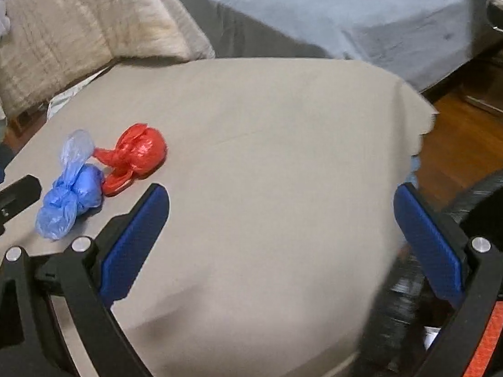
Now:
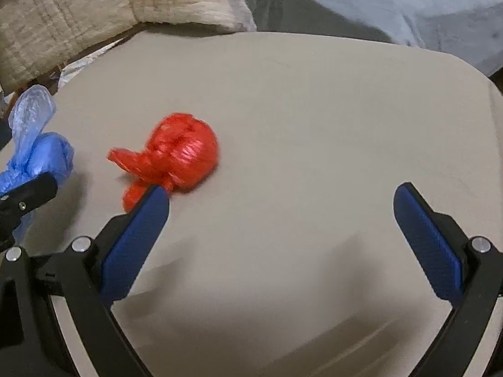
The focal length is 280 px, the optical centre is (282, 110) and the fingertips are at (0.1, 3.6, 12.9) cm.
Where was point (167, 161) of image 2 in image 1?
[128, 155]
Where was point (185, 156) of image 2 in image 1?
[140, 152]
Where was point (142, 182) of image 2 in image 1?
[115, 172]
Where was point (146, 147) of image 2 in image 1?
[116, 146]
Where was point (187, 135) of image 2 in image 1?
[143, 137]
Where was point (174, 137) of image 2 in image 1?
[134, 138]
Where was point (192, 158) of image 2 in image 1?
[144, 152]
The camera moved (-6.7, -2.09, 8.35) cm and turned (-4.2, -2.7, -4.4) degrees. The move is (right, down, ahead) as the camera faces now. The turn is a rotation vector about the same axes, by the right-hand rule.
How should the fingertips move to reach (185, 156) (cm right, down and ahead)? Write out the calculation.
Same point in image 1: (140, 152)
Lens distortion: large, but it has little effect on this depth
Without the rotation = (140, 152) rotated by (4.2, 2.7, 4.4) degrees = (155, 120)
Parallax in y = 120 − 156 = -36 px
Pixels from centre = 120 − 110 = 10 px
Depth = (focal length × move down − pixels from centre × move ahead) ÷ parallax = (280 × (-2.09) − 10 × 8.35) ÷ (-36) = (-585.2 − 83.5) ÷ (-36) = -668.7 ÷ (-36) = 18.6 cm
Right of the camera ≈ -6.8 cm
Down from the camera ≈ 3.2 cm
Offset = (right, down, depth) − fingertips = (-6.8, 3.2, 18.6) − (0.1, 3.6, 12.9) = (-6.9, -0.4, 5.7) cm
If I closed now, would that point be between the fingertips? no
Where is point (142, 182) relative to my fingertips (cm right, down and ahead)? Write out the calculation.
Same point in image 1: (115, 172)
Lens distortion: large, but it has little effect on this depth
Without the rotation = (115, 172) rotated by (4.2, 2.7, 4.4) degrees = (131, 138)
Parallax in y = 138 − 182 = -44 px
Pixels from centre = 138 − 110 = 28 px
Depth = (focal length × move down − pixels from centre × move ahead) ÷ parallax = (280 × (-2.09) − 28 × 8.35) ÷ (-44) = (-585.2 − 233.8) ÷ (-44) = -819 ÷ (-44) = 18.6 cm
Right of the camera ≈ -10.4 cm
Down from the camera ≈ 5.4 cm
Offset = (right, down, depth) − fingertips = (-10.4, 5.4, 18.6) − (0.1, 3.6, 12.9) = (-10.5, 1.8, 5.7) cm
If I closed now, would that point be between the fingertips? no
